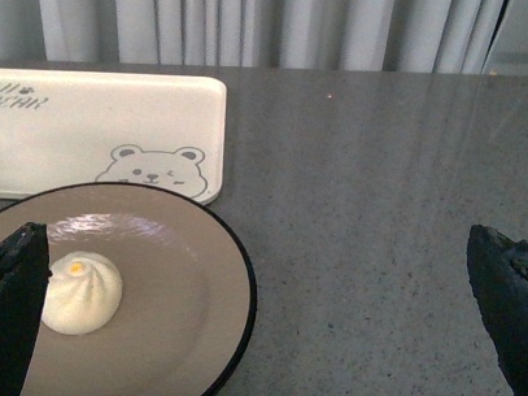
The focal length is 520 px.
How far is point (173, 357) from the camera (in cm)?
32.6
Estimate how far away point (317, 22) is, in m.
0.725
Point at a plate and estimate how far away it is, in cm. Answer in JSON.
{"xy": [143, 371], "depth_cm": 32.0}
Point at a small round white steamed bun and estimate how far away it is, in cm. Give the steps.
Position in the image: (82, 300)
Edges: (76, 334), (91, 254)
Apparent size = √((91 − 76)² + (334 − 254)²) = 81 px
Physical size ≈ 5.1 cm
Distance = focal length × physical size ÷ apparent size = 520 × 5.1 ÷ 81 = 32.7 cm
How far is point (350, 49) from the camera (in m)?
0.740
